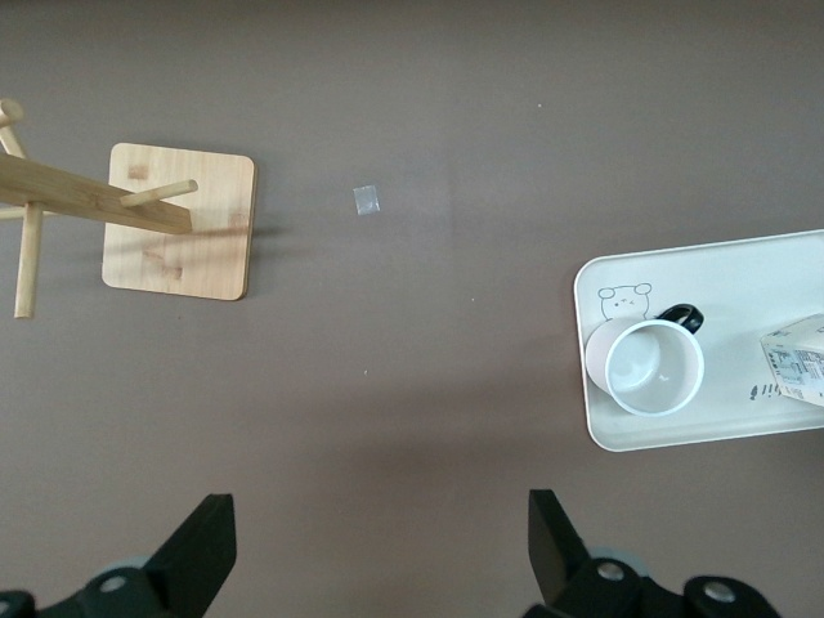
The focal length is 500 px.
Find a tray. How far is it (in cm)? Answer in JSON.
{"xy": [753, 286], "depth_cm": 55.3}
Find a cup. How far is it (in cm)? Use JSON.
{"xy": [641, 361], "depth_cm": 56.0}
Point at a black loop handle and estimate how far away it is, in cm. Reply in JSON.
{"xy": [685, 314], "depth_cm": 53.5}
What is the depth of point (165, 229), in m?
0.521
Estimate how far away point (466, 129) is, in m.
0.550
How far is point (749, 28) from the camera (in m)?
0.539
